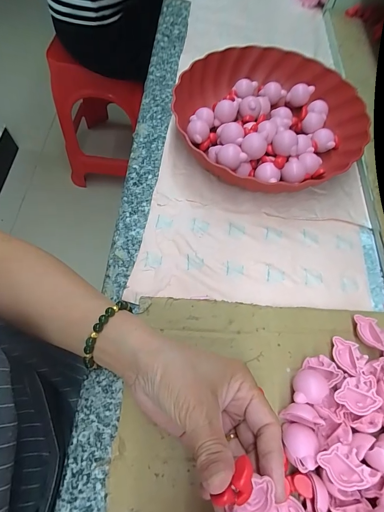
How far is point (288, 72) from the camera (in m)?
0.361
